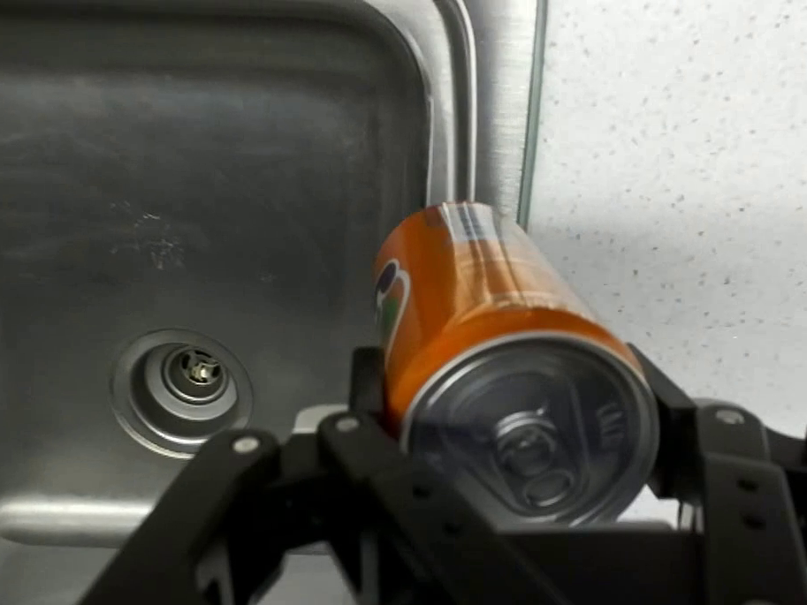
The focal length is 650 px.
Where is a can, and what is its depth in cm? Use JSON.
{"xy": [521, 409], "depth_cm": 13.8}
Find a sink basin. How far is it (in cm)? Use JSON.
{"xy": [117, 179], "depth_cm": 44.6}
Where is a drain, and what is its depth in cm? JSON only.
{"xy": [179, 378], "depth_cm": 54.7}
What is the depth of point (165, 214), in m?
0.456
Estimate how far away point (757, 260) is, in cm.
32.8
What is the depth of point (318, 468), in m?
0.118
